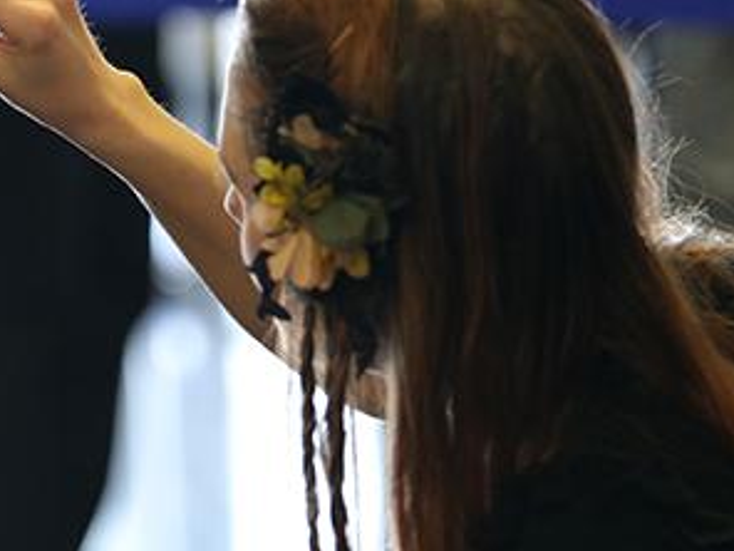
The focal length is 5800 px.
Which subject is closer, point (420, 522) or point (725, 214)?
point (420, 522)

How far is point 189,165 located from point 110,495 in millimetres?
4623

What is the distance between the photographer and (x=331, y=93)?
10.8ft

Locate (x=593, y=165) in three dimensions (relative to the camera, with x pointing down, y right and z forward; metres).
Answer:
(-0.06, 0.13, 3.24)

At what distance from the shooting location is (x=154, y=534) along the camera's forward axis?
8317 mm

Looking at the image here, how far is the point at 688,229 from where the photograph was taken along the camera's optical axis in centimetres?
383

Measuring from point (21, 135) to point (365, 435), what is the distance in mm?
584

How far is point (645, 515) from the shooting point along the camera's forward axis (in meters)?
3.14

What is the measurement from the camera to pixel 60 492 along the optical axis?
22.5 feet

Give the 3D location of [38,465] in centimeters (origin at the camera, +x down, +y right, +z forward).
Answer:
(22, -39, 685)

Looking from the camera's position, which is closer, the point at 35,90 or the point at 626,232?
the point at 626,232

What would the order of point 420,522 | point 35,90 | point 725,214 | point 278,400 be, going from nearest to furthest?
1. point 420,522
2. point 35,90
3. point 725,214
4. point 278,400

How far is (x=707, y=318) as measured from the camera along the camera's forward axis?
11.5 ft

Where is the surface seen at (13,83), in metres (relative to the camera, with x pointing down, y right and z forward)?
(-0.13, -0.24, 3.89)

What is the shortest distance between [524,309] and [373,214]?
0.33 ft

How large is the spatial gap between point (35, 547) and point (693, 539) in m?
3.80

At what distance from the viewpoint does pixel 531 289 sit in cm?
325

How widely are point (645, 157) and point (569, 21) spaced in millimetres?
188

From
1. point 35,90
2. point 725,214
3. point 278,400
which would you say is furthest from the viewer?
point 278,400

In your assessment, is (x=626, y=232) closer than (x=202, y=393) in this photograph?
Yes

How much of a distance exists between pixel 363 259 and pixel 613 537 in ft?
0.82

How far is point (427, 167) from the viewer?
10.6 ft

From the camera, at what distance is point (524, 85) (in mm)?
3219
